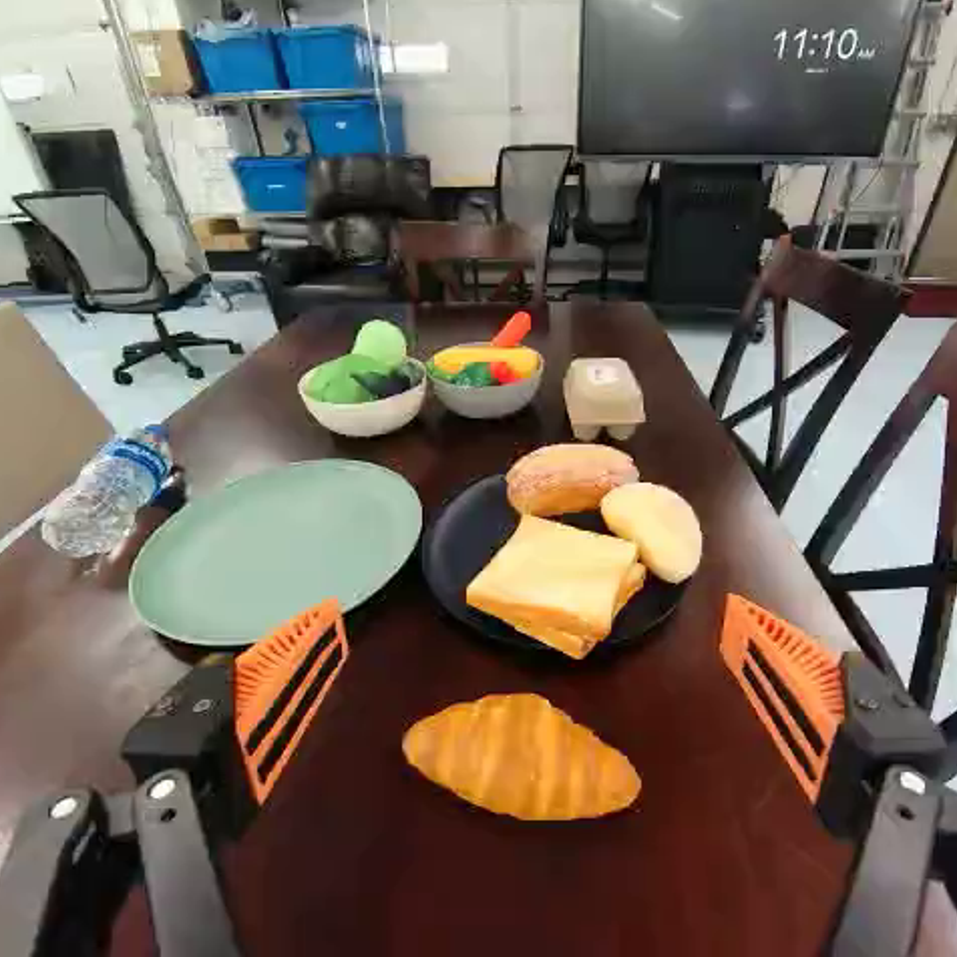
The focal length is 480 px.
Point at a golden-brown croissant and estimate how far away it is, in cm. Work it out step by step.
Position in the image: (519, 760)
Endpoints: (405, 757), (626, 757)
Apparent size = 626 - 405 = 221 px
Real size ~ 13.3 cm
Depth = focal length * real size / apparent size = 480 * 13.3 / 221 = 28.9 cm
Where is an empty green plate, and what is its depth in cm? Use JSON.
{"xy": [274, 551], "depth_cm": 45.0}
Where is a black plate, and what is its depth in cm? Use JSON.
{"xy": [630, 618], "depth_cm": 38.7}
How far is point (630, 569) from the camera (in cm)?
39.3
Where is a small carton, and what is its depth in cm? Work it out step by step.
Position in the image: (604, 397)
Endpoints: (563, 400), (642, 400)
Apparent size = 642 - 563 = 79 px
Real size ~ 9.9 cm
Depth = focal length * real size / apparent size = 480 * 9.9 / 79 = 60.2 cm
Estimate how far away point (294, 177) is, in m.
2.916
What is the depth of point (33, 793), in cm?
28.9
